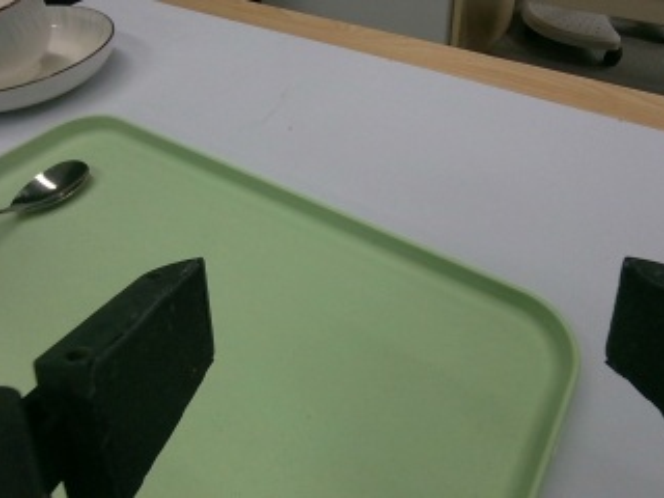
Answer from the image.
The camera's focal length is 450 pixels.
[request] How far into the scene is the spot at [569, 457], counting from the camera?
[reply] The spot at [569, 457] sits about 171mm away.
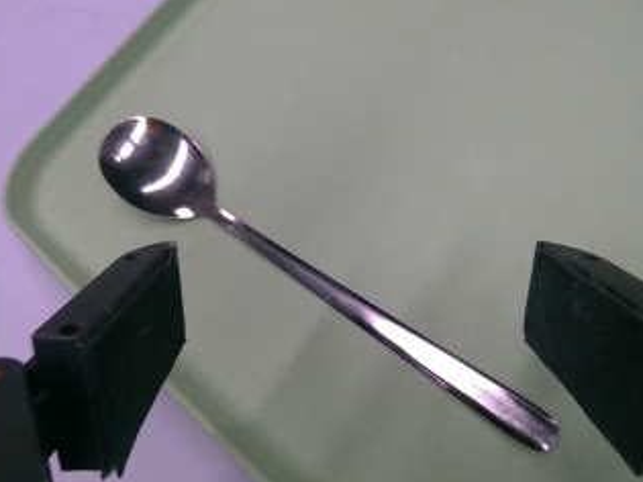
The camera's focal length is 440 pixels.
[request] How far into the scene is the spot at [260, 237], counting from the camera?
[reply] The spot at [260, 237] sits about 160mm away.
